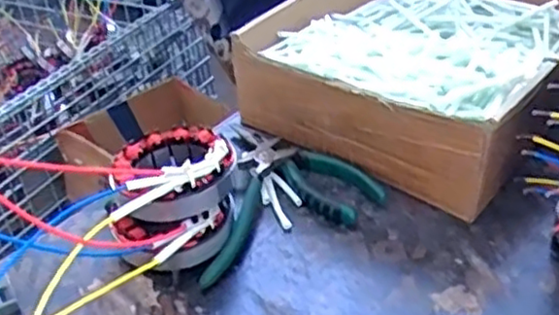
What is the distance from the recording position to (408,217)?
20.56 inches

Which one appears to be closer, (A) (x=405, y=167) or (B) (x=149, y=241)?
(B) (x=149, y=241)

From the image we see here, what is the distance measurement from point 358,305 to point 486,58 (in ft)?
0.832

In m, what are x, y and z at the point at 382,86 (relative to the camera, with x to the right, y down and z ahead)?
(0.078, -0.054, 0.515)

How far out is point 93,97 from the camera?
1233 mm

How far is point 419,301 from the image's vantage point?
1.504 ft

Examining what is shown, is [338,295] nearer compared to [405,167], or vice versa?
[338,295]

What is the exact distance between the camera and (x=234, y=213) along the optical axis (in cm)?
49.9

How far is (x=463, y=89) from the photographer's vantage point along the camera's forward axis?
1.761 ft

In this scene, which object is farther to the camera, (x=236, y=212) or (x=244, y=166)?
(x=244, y=166)

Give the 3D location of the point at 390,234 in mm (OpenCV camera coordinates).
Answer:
(81, 56, 508)

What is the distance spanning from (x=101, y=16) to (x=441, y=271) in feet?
3.850

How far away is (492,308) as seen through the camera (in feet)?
1.484

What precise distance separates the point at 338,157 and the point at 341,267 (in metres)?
0.107

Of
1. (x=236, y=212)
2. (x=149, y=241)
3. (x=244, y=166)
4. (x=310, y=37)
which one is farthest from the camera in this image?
(x=310, y=37)

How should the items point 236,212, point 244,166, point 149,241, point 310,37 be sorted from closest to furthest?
point 149,241
point 236,212
point 244,166
point 310,37

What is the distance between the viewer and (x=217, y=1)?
3.695ft

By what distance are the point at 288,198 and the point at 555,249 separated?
198 millimetres

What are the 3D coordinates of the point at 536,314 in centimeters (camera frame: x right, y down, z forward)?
(16.5, 10.0, 44.8)

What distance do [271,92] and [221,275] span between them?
16.9 cm

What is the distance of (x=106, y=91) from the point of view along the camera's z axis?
1.249m

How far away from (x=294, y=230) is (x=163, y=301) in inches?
4.25

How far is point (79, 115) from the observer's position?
123.4 cm
